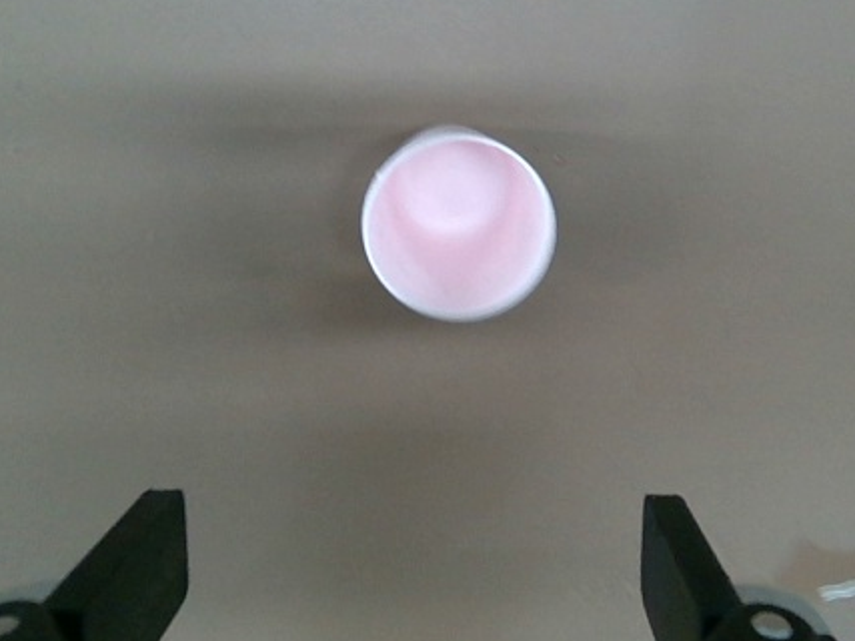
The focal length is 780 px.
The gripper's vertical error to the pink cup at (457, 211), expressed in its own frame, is 4.7cm up.
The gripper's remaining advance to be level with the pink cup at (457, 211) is 21.8cm.
